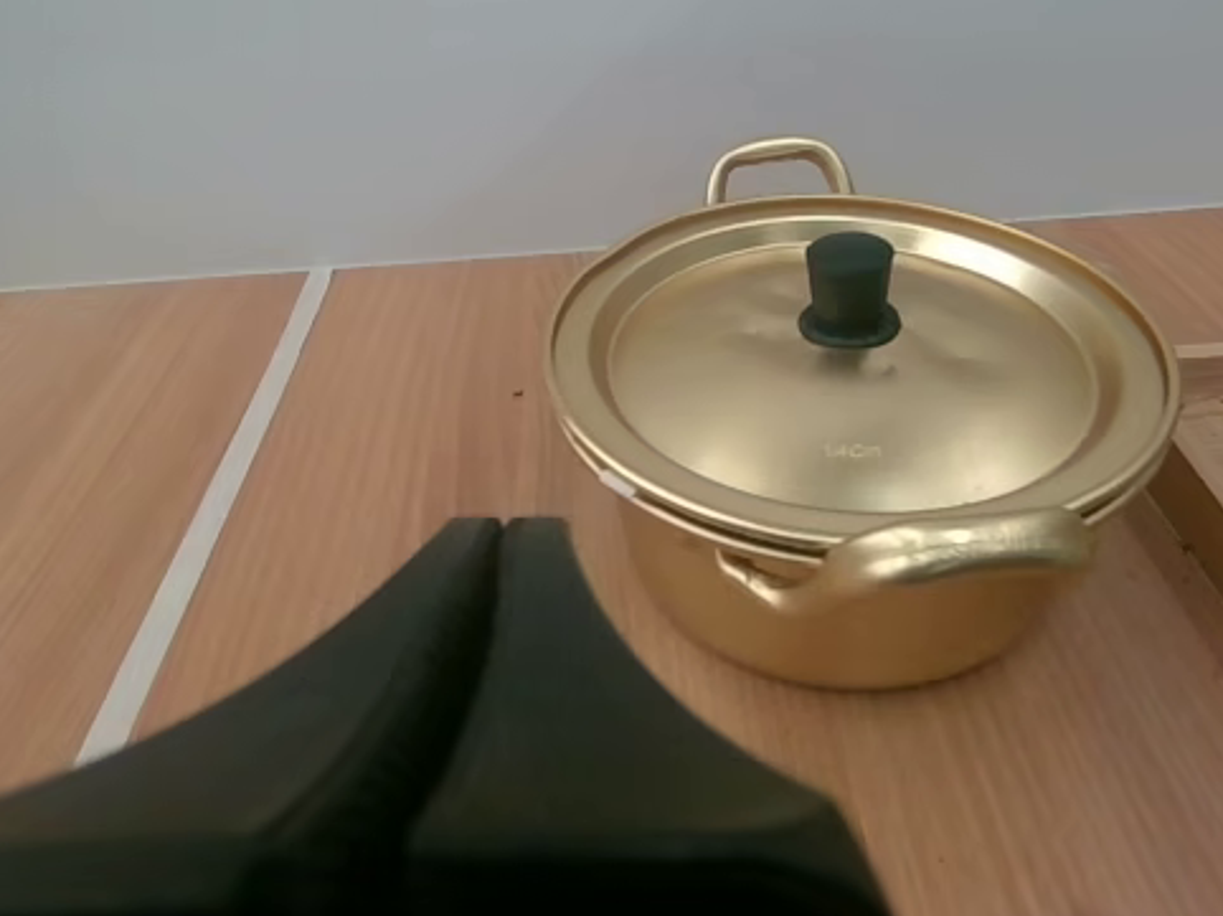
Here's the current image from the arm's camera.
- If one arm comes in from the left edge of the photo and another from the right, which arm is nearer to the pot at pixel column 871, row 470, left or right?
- right
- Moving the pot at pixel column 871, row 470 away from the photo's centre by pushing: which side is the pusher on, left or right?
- left
